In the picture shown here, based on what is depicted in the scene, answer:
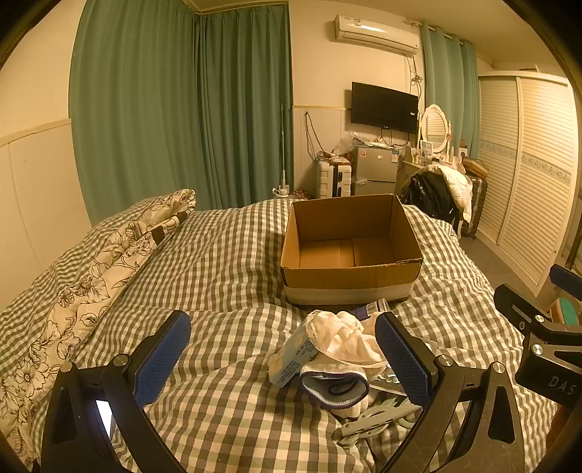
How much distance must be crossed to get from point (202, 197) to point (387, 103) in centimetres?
210.4

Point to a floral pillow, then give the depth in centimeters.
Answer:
(106, 262), 41.2 centimeters

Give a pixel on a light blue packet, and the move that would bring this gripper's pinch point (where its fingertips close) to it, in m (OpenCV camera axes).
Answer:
(293, 358), offset (0.010, 0.068, 0.060)

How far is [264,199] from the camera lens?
2.369 m

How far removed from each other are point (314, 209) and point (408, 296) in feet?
0.828

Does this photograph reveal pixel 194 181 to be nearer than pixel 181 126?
No

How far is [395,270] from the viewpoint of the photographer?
29.1 cm

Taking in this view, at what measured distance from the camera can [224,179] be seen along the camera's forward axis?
226.4 centimetres

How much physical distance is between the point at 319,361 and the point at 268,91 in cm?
233.3

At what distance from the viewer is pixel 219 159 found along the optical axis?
2.148m

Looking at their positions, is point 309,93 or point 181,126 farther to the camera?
point 309,93

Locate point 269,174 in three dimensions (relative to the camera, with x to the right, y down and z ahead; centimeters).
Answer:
(-13.6, -77.2, 225.8)

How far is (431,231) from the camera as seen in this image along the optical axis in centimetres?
42.7

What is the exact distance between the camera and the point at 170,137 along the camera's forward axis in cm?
139.7

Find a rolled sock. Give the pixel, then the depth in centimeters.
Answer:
(333, 388), 16.5 centimeters

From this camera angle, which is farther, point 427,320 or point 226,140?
point 226,140

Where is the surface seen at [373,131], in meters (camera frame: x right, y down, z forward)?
(0.903, -1.169, 1.877)

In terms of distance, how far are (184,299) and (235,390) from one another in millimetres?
271

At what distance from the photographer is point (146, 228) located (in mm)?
541

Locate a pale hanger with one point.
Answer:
(375, 418)

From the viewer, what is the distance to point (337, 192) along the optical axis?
181.4 centimetres
